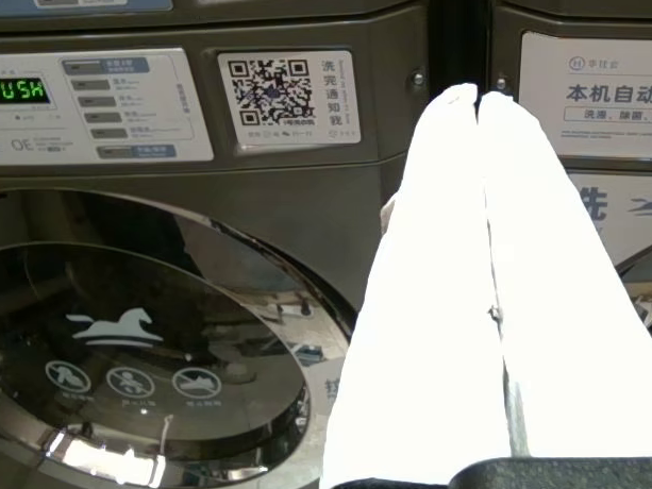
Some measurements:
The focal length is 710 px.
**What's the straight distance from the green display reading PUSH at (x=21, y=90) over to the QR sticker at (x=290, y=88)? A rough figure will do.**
21 centimeters

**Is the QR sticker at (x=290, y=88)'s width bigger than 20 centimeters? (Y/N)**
N

